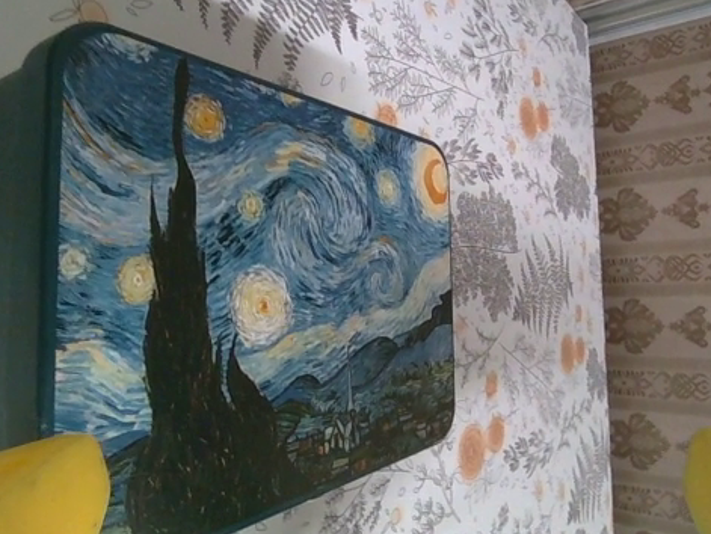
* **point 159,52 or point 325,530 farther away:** Point 325,530
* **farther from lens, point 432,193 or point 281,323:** Point 432,193
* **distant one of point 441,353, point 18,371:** Point 441,353
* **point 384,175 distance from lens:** 22.3 centimetres
